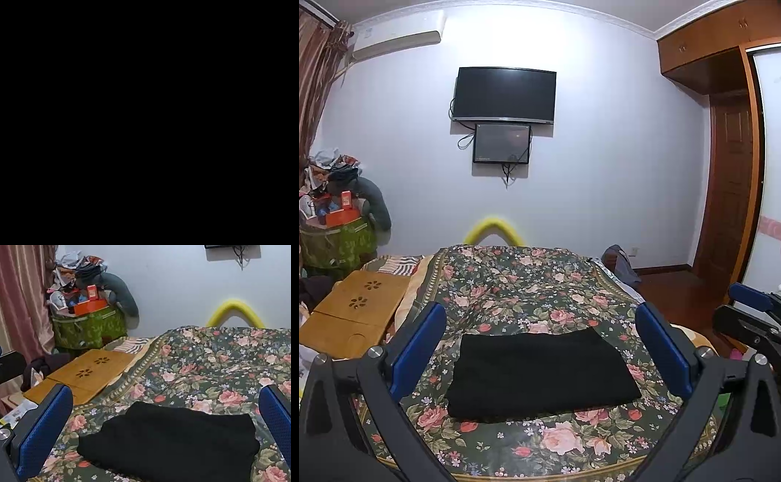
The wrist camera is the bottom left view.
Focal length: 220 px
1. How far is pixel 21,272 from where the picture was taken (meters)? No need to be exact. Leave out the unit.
1.7
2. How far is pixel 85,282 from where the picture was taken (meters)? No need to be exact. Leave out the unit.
1.8
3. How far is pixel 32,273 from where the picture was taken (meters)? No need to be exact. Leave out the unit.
1.8
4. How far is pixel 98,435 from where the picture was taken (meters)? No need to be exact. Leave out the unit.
0.4
